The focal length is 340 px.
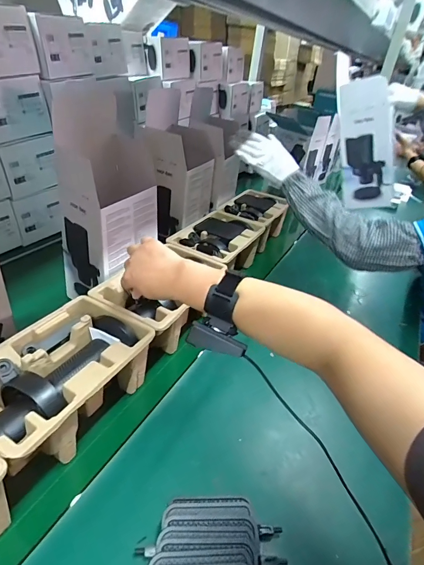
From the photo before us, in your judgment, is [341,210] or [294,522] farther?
[341,210]

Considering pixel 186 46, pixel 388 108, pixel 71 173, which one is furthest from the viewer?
pixel 186 46

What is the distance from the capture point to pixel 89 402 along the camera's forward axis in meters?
0.476

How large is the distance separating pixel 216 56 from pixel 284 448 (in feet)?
4.376

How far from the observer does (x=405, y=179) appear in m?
2.138

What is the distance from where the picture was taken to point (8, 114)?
2.319ft

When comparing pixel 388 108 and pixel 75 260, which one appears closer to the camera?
pixel 75 260

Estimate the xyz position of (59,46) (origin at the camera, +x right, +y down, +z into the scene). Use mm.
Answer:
(-336, -521, 757)

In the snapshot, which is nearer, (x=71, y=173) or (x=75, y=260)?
(x=71, y=173)

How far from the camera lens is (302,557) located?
38.6 centimetres

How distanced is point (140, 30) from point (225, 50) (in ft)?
1.164

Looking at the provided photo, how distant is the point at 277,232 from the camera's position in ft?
3.421

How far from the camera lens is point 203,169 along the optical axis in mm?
794

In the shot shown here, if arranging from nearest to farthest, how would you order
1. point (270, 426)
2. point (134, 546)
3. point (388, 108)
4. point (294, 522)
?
1. point (134, 546)
2. point (294, 522)
3. point (270, 426)
4. point (388, 108)

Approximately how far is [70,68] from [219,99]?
0.721 metres

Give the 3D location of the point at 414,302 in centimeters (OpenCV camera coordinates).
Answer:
(49.6, 5.0, 84.0)

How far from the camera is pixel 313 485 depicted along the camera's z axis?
43.0 cm

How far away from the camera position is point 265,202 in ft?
3.363

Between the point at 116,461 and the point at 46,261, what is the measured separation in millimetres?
493

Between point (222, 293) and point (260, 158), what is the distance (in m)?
0.461

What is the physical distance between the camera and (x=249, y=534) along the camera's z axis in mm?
355

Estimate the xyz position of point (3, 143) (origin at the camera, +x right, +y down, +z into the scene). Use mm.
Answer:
(-432, -288, 709)

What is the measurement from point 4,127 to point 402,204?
4.796ft
